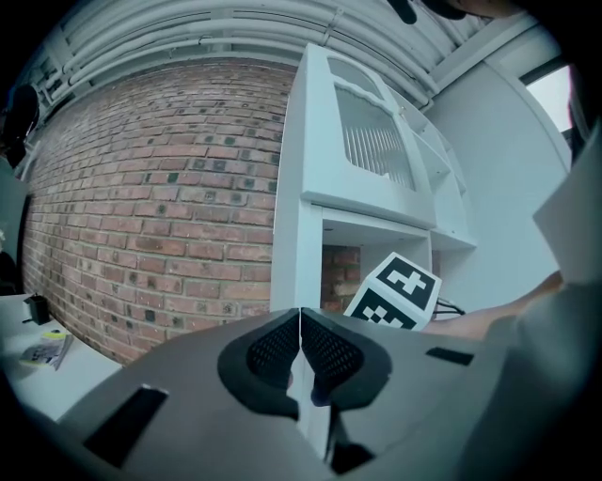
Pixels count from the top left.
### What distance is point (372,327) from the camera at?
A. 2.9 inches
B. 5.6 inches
A. 2.9 inches

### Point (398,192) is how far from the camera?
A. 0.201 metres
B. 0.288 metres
A. 0.201 metres

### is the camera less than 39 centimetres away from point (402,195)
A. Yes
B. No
A. Yes

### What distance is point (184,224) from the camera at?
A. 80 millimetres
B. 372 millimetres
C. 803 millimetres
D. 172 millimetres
B. 372 millimetres

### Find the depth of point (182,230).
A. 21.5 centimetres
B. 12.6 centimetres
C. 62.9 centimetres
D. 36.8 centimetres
D. 36.8 centimetres

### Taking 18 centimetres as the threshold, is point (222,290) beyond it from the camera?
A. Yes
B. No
A. Yes

